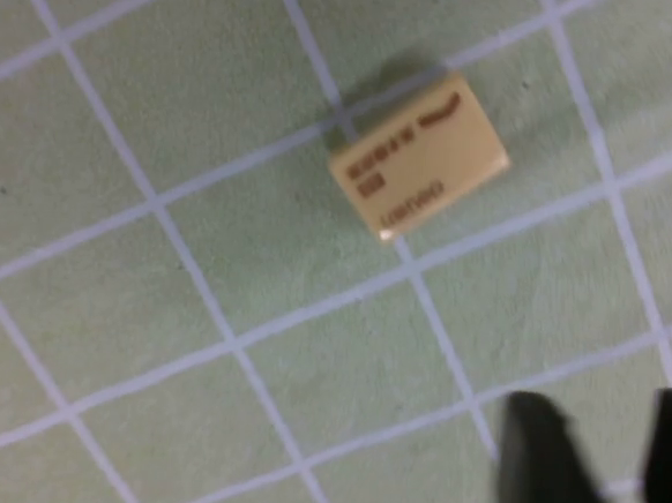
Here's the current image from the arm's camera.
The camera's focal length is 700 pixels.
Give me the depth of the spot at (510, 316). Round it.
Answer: ~18 cm
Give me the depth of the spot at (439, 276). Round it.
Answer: ~18 cm
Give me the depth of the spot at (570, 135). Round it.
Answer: ~16 cm
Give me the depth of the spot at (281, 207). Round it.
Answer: ~17 cm
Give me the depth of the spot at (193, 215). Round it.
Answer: ~17 cm
